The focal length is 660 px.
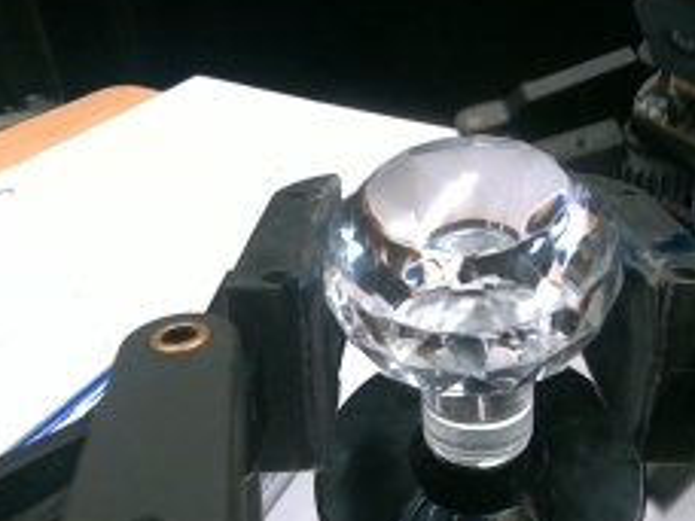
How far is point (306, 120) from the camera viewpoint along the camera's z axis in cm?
55.1

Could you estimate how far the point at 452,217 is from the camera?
0.284ft

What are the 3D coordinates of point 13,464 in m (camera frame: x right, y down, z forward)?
(-0.035, 0.022, 0.073)

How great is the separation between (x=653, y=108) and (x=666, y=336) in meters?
0.116

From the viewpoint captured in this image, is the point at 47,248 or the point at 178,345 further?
the point at 47,248

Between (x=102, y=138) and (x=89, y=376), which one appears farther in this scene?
(x=102, y=138)

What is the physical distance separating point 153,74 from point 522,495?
1299mm

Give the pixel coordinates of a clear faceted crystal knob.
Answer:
[470,254]

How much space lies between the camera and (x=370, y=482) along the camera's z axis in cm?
10.8

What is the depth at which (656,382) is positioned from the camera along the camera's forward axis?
0.269 feet

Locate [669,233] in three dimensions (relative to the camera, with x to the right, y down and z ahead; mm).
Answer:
(45, -4, 88)

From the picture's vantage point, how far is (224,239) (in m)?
0.405

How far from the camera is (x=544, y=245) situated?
8.1cm

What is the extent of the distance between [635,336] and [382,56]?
3.067 feet

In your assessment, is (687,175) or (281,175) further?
(281,175)

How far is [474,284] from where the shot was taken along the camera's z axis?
0.080m

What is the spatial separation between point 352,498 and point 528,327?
0.047 meters

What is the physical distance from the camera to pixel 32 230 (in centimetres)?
41.7
